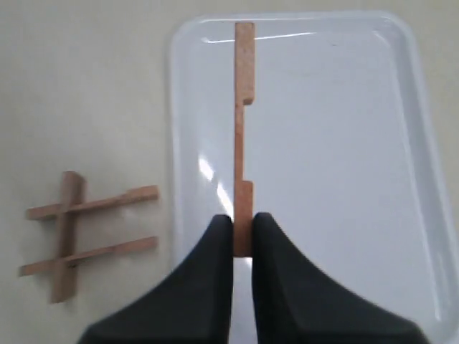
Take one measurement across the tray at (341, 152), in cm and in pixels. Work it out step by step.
Physical span ≈ 20.1 cm
Edges: (173, 182), (441, 176)
Span in pixels = sqrt((441 - 173)^2 + (182 - 176)^2) = 268 px
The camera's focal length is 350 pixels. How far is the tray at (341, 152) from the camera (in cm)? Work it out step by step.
Depth = focal length * physical span / span in pixels = 350 * 20.1 / 268 = 26.3 cm
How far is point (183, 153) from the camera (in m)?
0.248
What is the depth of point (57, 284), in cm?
21.2
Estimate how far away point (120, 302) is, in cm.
22.5
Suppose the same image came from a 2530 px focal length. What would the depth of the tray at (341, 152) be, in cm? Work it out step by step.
Depth = focal length * physical span / span in pixels = 2530 * 20.1 / 268 = 189.8 cm
